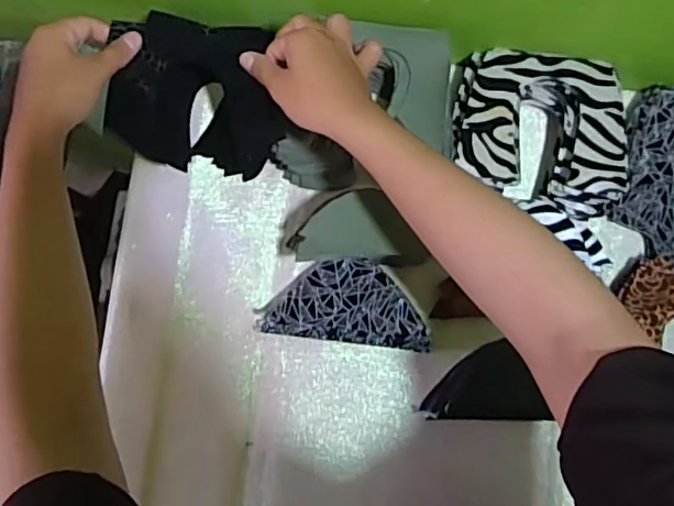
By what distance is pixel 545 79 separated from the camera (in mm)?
570

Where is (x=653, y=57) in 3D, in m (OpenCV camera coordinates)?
(0.291, -0.179, 0.566)

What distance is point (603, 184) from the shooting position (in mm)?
554

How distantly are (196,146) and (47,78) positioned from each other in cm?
17.0

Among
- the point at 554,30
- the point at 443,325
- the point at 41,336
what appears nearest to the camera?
the point at 41,336

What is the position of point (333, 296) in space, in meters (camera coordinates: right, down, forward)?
(-0.003, 0.040, 0.569)

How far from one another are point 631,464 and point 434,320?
0.286 m

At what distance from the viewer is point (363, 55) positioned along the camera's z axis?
0.501 metres

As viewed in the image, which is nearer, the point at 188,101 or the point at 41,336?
the point at 41,336

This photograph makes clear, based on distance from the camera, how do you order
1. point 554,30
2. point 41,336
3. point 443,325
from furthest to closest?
point 443,325
point 554,30
point 41,336

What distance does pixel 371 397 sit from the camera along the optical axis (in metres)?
0.586

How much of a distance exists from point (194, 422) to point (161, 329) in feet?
0.304

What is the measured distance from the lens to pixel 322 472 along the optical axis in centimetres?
58.0

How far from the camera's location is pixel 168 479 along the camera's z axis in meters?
0.563

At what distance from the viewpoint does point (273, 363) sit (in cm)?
59.0

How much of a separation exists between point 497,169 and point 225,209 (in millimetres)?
256

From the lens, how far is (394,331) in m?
0.564

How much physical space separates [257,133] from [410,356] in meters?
0.253

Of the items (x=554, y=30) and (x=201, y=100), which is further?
(x=201, y=100)

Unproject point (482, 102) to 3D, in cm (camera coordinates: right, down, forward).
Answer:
(13.3, -13.7, 56.2)

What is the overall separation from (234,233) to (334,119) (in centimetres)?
18.4

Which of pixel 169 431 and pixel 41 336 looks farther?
pixel 169 431

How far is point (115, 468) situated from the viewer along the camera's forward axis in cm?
38.8
